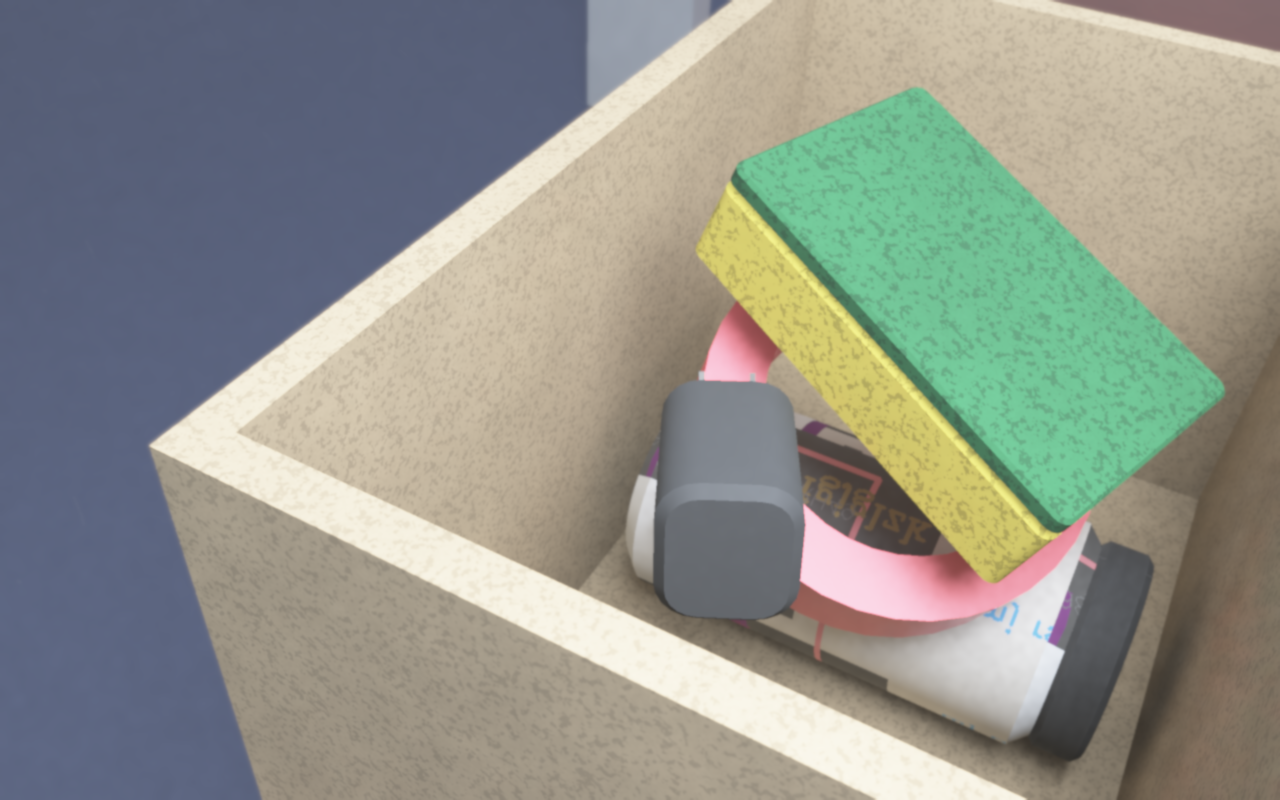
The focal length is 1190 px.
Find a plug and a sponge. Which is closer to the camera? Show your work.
Plug: at (728, 501), depth ~ 24.0 cm
Sponge: at (953, 324), depth ~ 27.3 cm
Comparison: 24.0 < 27.3
Answer: plug
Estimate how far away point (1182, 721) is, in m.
0.288
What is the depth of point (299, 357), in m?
0.233
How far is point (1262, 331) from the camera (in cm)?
40.1
